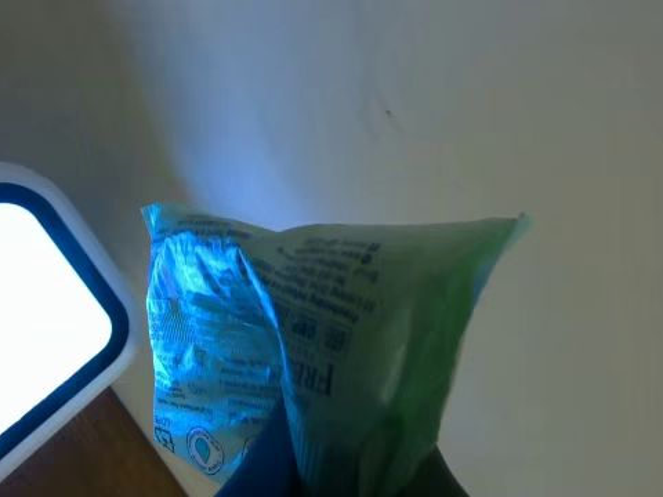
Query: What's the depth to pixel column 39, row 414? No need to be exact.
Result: 15 cm
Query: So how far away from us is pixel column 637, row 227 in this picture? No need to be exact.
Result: 16 cm
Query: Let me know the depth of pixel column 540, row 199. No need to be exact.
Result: 16 cm
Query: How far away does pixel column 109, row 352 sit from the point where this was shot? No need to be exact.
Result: 17 cm
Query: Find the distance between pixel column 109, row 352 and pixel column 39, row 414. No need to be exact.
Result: 3 cm
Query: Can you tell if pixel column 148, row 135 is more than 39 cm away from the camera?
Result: no
